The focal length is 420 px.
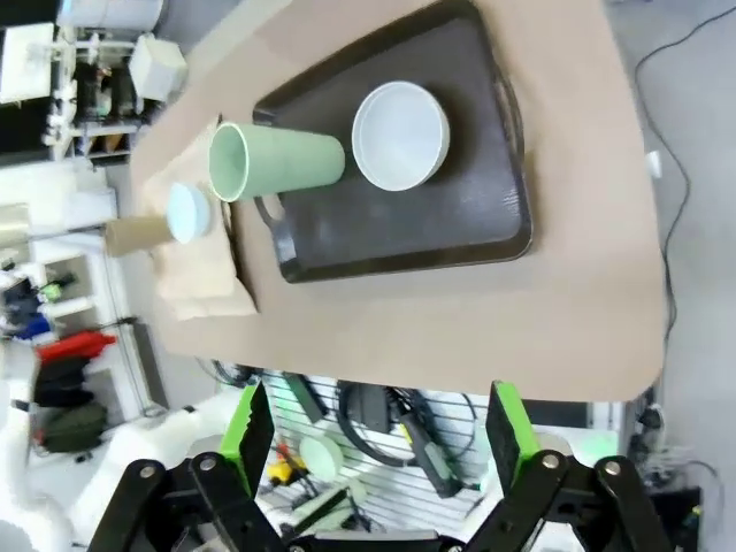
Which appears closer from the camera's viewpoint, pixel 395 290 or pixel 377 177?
pixel 377 177

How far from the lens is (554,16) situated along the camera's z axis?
12.82 inches

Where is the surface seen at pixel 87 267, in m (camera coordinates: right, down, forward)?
(-3.028, -0.180, 3.712)

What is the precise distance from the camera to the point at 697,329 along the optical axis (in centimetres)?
94.6

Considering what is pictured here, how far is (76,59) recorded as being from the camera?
2305 mm

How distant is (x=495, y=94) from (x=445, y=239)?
16.9cm

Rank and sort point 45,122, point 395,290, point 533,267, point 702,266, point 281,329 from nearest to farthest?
point 533,267, point 395,290, point 281,329, point 702,266, point 45,122

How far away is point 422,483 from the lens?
0.774 m

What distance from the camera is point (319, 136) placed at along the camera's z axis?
1.622 ft

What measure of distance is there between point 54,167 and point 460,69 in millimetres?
4551

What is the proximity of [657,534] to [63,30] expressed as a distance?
3754 millimetres

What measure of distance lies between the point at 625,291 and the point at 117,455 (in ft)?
3.365

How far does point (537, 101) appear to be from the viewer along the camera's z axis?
364mm

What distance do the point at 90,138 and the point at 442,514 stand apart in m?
3.521

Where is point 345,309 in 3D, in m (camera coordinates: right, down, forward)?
(-0.040, 0.036, 0.591)

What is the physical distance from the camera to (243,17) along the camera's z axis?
1981 millimetres

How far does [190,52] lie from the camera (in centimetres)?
236.0

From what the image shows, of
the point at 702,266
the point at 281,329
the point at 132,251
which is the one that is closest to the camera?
the point at 281,329

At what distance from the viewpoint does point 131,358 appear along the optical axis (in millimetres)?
4084

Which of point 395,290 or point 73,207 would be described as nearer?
point 395,290

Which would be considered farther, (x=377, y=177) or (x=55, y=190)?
(x=55, y=190)

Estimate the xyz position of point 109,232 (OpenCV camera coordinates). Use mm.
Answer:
(-563, -110, 766)

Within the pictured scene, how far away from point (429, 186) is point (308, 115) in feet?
0.722
